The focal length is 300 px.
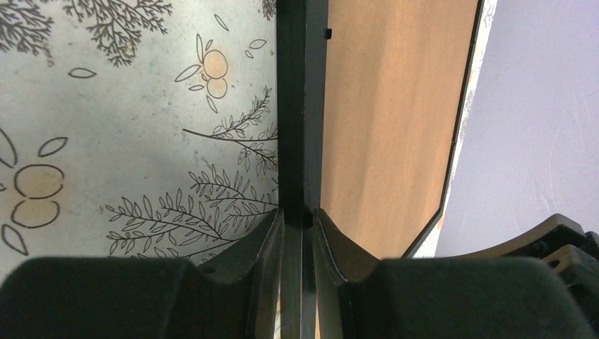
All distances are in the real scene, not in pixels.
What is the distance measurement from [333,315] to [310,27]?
0.103m

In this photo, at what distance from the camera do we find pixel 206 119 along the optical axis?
0.107 m

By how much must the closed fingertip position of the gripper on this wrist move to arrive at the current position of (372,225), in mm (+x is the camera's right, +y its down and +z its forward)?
(59, 23, 91)

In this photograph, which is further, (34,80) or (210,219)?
(210,219)

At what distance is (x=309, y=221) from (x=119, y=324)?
4.82 inches

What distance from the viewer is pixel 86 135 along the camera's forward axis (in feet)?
0.259

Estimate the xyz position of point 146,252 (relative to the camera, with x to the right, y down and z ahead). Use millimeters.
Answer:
(-51, 26, 100)

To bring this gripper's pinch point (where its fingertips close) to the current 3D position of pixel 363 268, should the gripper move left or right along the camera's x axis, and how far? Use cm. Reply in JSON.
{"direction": "right", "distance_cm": 1.8}

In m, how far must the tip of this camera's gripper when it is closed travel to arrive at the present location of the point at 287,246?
0.019

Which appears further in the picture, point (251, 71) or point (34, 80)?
point (251, 71)

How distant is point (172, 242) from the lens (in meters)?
0.108

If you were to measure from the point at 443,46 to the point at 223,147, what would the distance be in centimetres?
26.0

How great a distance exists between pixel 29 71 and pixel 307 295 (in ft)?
0.476

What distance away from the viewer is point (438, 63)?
0.283m

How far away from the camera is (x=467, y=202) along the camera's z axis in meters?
0.585

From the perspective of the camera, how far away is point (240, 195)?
5.07 inches

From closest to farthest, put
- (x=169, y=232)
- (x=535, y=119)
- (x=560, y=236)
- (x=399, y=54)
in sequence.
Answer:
(x=169, y=232), (x=560, y=236), (x=399, y=54), (x=535, y=119)

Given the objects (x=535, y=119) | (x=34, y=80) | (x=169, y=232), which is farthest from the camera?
(x=535, y=119)

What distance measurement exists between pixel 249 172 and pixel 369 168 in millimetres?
103

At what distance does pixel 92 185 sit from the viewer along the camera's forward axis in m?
0.083

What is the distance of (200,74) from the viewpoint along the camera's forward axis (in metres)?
0.100

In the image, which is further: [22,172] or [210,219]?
[210,219]

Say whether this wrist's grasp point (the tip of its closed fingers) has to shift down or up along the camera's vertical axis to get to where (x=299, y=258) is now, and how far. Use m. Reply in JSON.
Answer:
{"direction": "down", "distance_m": 0.024}

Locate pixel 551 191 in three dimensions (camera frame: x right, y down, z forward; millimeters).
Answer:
(423, 32, 507)

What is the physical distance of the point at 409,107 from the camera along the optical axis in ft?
0.808

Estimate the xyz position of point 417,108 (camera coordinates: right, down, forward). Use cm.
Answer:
(10.2, -5.6, 26.5)

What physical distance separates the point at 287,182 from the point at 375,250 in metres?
0.150
